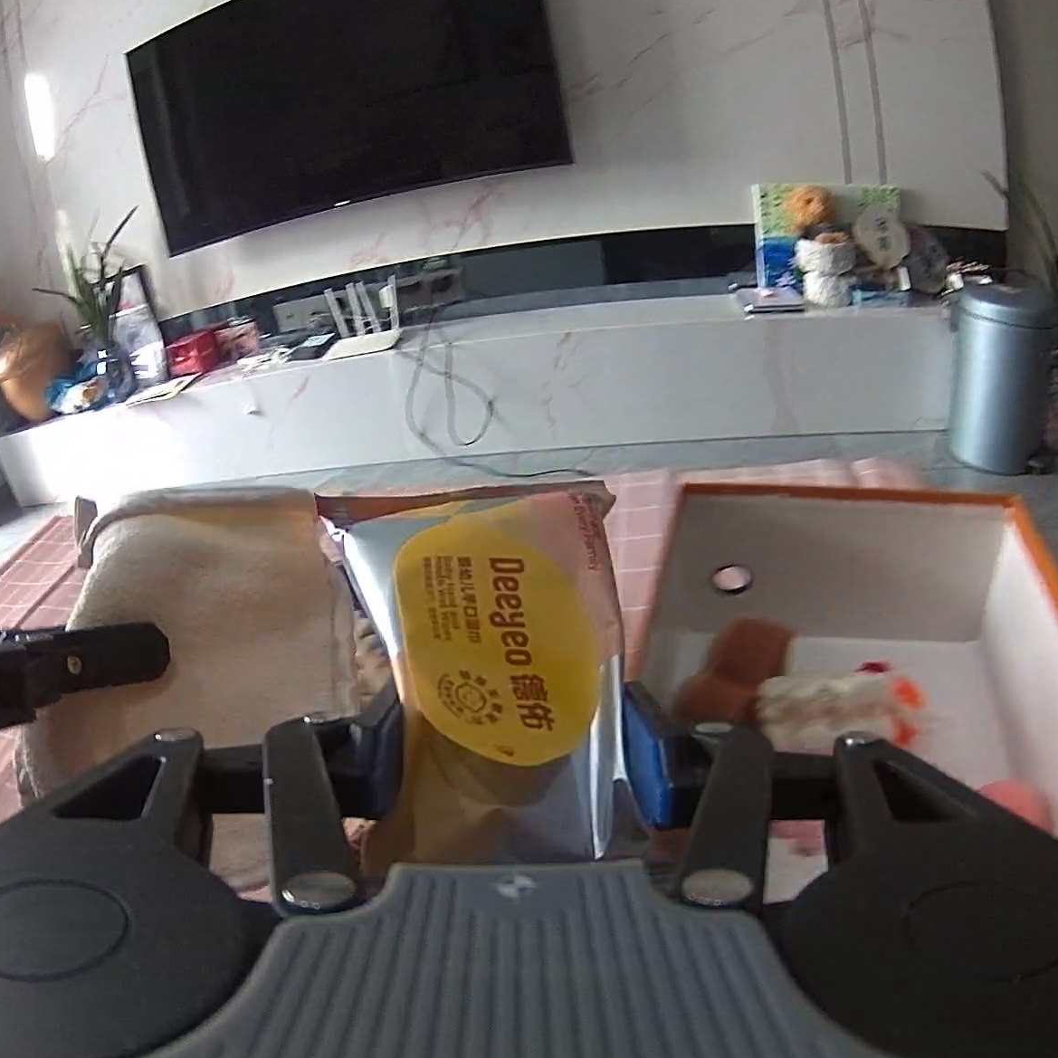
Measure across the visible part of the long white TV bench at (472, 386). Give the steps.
Real span: about 33.9 cm
Opposite edges: (467, 322), (479, 453)
Apparent span = sqrt((479 - 467)^2 + (453 - 322)^2) = 132 px
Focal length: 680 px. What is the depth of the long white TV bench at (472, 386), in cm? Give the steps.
Depth = focal length * real span / apparent span = 680 * 33.9 / 132 = 174.6 cm
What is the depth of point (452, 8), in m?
1.265
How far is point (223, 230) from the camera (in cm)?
166.9
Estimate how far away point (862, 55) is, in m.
1.231
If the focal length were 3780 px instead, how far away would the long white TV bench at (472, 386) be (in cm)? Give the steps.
Depth = focal length * real span / apparent span = 3780 * 33.9 / 132 = 970.8 cm
